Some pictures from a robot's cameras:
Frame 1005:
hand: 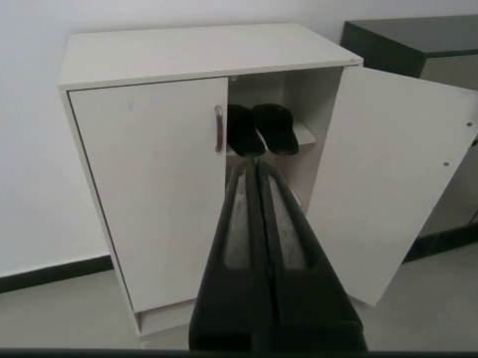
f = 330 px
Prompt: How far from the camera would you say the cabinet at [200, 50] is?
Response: 61.4cm

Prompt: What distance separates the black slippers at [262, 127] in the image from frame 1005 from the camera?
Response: 82.8cm

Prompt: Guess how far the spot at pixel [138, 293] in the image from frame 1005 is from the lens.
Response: 83.4cm

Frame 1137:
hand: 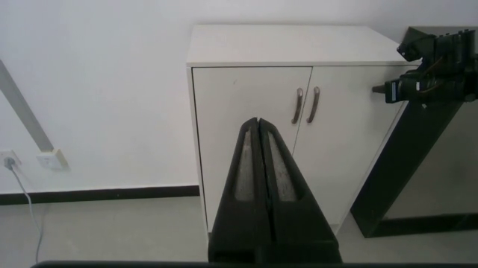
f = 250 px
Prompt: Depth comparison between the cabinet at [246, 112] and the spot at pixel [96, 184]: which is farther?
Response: the spot at pixel [96, 184]

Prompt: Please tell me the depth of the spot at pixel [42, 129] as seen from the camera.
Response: 90.0cm

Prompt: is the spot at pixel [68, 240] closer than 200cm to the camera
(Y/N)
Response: Y

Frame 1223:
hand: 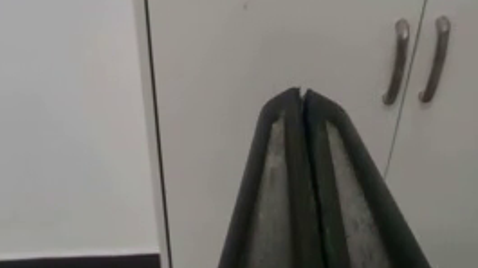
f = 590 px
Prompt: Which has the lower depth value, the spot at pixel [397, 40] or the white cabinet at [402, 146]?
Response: the spot at pixel [397, 40]

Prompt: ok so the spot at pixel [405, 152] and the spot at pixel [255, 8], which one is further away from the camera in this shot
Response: the spot at pixel [405, 152]

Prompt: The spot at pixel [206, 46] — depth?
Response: 54.1cm

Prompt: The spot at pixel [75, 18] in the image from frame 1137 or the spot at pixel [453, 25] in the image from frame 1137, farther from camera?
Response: the spot at pixel [453, 25] in the image from frame 1137

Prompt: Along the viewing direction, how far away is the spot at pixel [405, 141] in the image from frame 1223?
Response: 65.0cm

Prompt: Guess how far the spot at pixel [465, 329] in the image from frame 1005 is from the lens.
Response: 118.8cm

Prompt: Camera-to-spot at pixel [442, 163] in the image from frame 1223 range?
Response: 67.5cm

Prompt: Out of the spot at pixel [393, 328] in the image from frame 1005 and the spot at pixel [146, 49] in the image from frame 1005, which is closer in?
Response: the spot at pixel [146, 49] in the image from frame 1005

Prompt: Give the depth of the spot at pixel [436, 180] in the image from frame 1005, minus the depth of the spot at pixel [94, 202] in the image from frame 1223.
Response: -41.2cm

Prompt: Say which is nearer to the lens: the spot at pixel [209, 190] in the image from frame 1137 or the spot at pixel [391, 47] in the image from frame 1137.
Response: the spot at pixel [391, 47] in the image from frame 1137

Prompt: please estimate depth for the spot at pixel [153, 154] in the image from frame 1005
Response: 58.8cm

